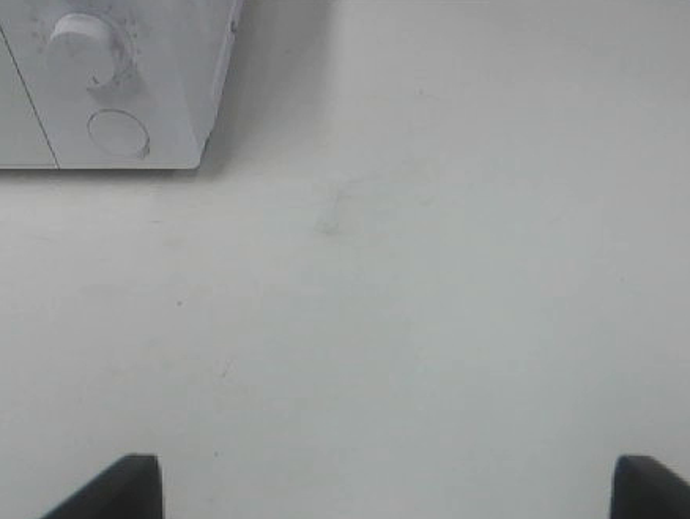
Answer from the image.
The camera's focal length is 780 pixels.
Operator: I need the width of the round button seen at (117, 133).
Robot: roughly 1.4 in
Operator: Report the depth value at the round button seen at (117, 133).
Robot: Maybe 19.5 in.
